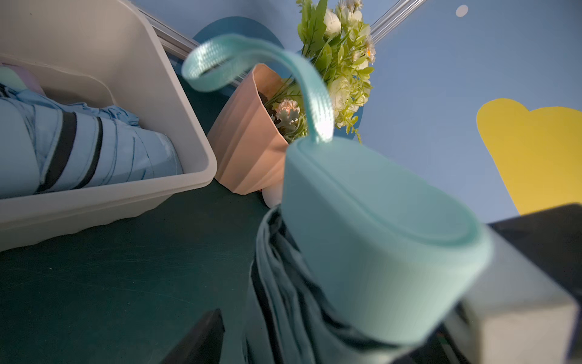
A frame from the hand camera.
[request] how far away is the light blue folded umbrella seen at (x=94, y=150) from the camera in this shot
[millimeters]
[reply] 151
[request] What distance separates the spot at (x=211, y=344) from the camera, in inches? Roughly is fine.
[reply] 3
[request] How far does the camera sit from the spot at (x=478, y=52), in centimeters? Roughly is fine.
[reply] 53
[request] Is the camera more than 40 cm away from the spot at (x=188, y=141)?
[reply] no
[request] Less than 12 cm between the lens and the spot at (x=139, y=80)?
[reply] no
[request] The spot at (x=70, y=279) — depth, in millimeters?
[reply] 205
